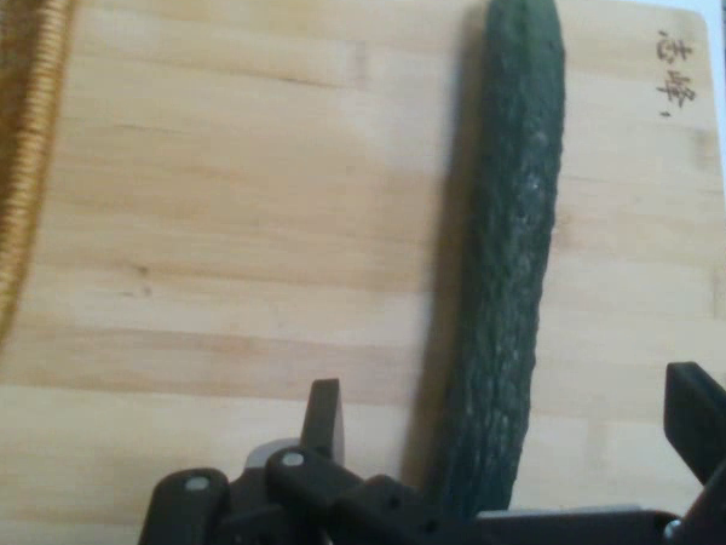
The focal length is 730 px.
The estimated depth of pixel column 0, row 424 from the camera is 27.4 cm.
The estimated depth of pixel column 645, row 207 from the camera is 34.1 cm.
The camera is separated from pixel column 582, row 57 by 35.9 cm.
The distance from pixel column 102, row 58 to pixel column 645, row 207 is 25.2 cm.
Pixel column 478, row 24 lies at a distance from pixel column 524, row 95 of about 6.3 cm.
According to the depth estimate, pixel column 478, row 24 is 35.5 cm from the camera.
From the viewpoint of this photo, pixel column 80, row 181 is 30.4 cm away.
